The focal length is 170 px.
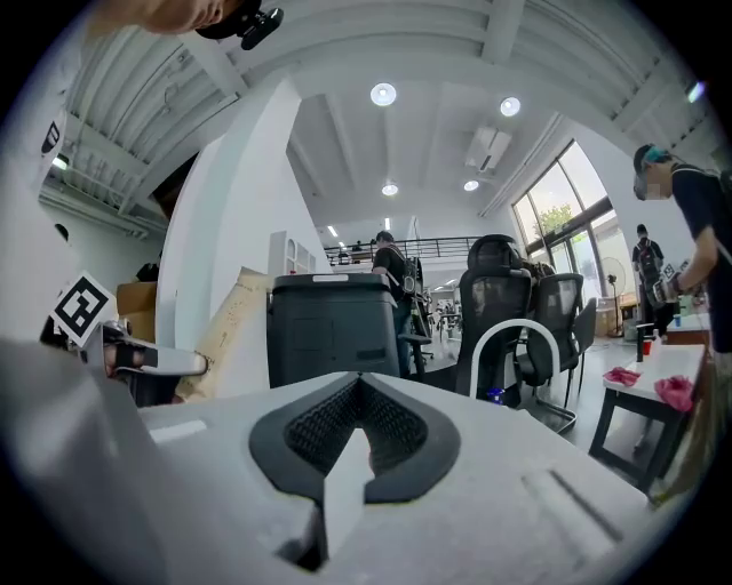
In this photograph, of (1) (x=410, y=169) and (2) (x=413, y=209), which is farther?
(2) (x=413, y=209)

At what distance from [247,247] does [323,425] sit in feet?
2.003

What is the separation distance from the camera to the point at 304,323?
2.091 feet

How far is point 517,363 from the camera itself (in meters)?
0.586

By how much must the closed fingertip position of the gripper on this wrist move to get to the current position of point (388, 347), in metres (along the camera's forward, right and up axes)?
(0.572, 0.114, -0.177)

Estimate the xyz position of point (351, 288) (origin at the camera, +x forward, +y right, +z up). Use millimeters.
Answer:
(676, -39, 11)

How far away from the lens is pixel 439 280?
566.7 cm

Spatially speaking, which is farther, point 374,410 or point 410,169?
point 410,169

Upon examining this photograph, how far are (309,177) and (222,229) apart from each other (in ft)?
19.579

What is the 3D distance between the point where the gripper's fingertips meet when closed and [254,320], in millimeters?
556

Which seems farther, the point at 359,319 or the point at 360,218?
the point at 360,218

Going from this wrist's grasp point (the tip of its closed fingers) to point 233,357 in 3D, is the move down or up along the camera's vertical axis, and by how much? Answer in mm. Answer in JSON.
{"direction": "down", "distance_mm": 139}

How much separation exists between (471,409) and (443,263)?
19.329 feet

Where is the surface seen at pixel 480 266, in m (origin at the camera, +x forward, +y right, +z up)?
(0.586, 0.457, 0.094)

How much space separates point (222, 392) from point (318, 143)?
571.3 centimetres

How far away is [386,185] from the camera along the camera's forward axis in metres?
5.014

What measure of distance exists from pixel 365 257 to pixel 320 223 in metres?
2.189

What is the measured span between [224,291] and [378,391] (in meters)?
0.516

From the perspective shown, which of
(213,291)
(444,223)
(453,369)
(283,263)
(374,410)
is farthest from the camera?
(444,223)

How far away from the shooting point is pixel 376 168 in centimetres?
472.8

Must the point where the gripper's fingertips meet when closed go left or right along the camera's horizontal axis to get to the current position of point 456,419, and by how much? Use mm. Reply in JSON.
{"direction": "right", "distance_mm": 46}

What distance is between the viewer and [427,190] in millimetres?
5235

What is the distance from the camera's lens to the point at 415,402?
2.83 inches

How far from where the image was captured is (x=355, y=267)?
19.804 ft

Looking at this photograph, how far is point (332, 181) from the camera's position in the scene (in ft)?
17.257

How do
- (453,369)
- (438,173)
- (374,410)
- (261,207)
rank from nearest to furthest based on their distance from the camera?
(374,410) < (261,207) < (453,369) < (438,173)

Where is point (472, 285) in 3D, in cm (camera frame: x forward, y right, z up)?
(57.9, 41.2, 2.3)
